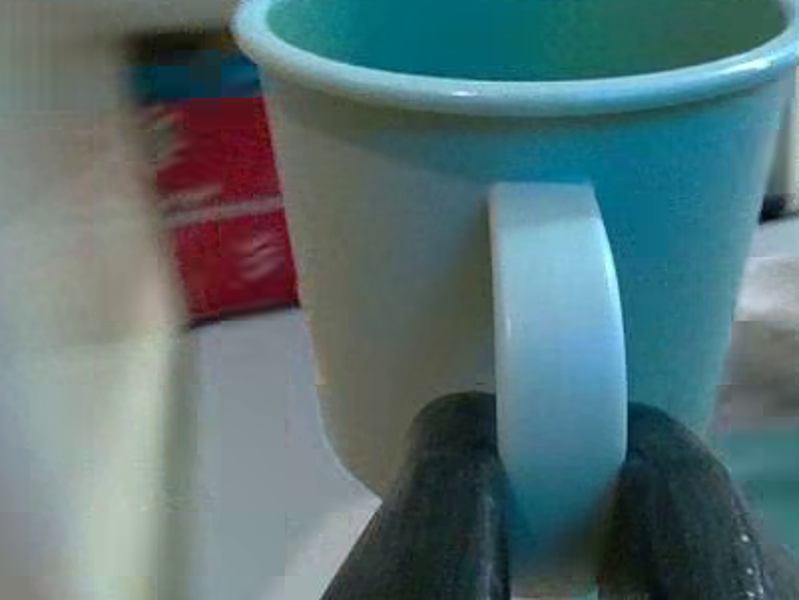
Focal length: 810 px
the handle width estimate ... 0.5 in
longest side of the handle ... 1.7 in
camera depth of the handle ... 3.1 in
